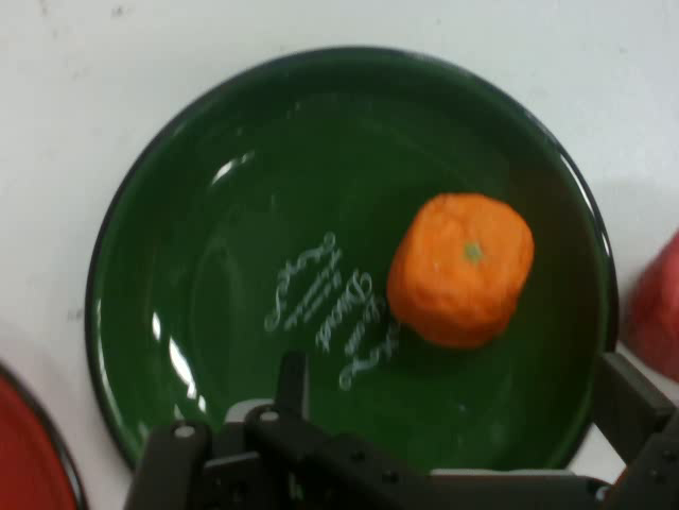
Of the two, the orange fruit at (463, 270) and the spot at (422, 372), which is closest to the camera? the orange fruit at (463, 270)
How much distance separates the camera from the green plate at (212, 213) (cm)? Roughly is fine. 31 cm
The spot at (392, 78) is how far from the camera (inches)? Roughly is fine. 12 in
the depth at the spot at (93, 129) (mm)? 341 mm
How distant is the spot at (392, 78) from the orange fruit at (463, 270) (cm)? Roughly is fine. 11 cm
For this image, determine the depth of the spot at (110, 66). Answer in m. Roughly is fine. 0.35 m
